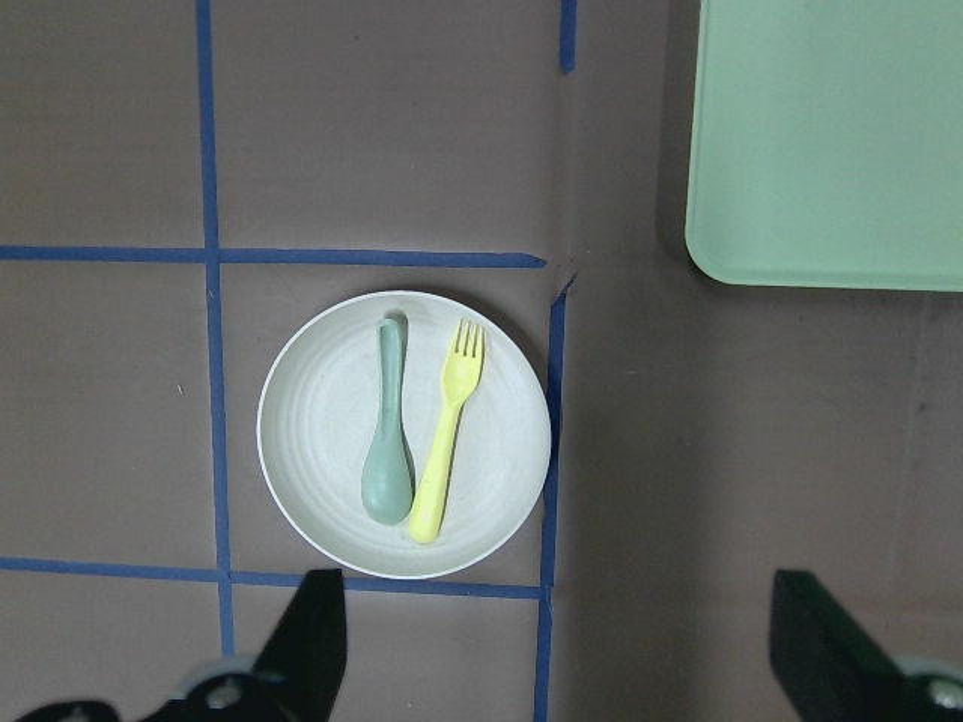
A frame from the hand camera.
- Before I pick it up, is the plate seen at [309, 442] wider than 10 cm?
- Yes.
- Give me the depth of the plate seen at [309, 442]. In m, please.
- That's 0.503 m.
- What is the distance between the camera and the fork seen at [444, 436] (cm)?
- That's 48.5 cm.
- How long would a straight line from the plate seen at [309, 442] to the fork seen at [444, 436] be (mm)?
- Approximately 100 mm.
